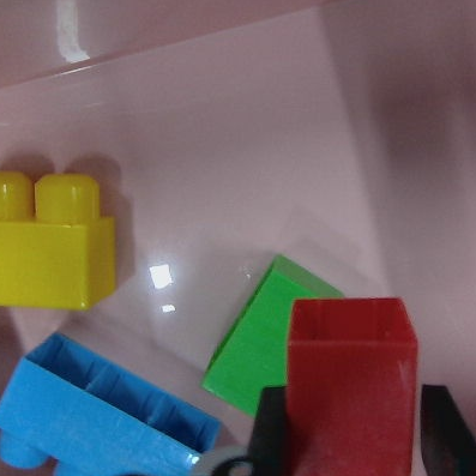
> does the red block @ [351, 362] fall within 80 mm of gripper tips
Yes
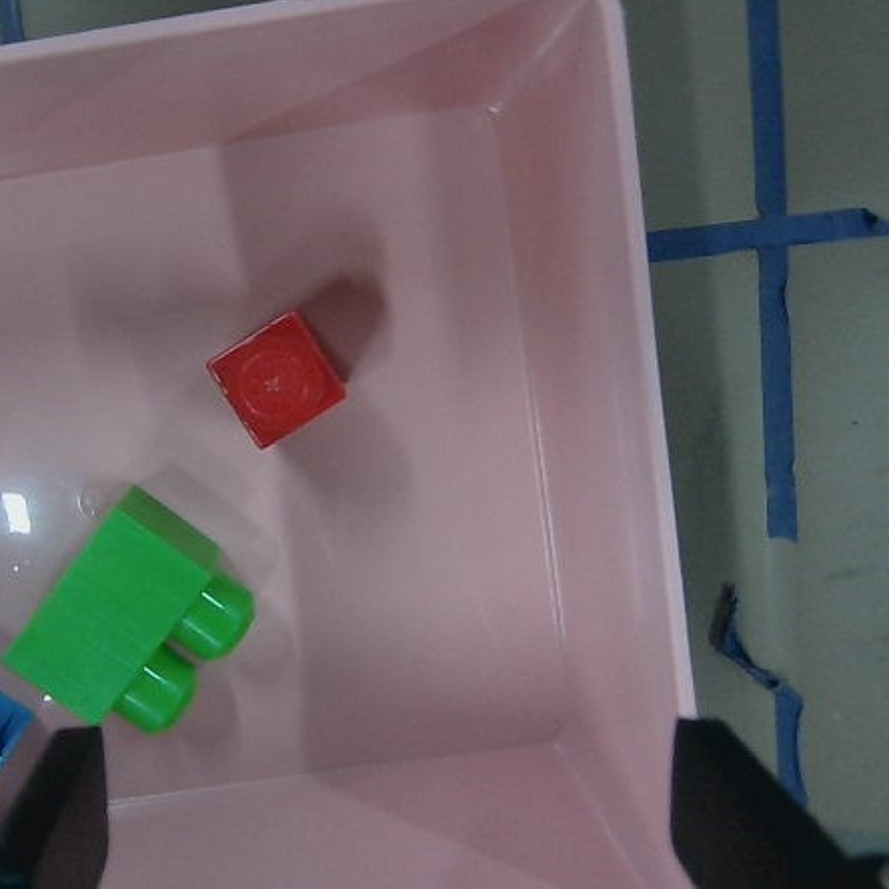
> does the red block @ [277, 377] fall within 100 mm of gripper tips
No
